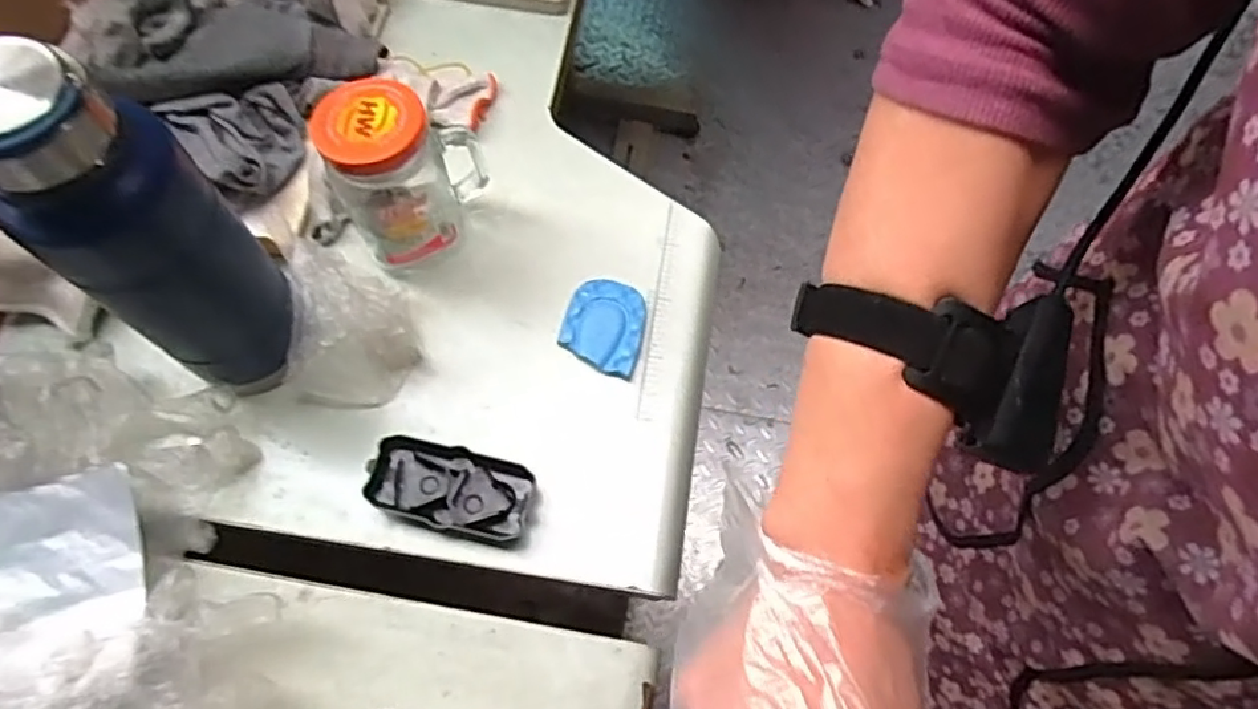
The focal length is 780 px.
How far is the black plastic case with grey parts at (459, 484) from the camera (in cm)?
53.2
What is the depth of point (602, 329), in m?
0.590
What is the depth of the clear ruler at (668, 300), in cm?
60.6
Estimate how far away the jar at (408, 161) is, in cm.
56.5
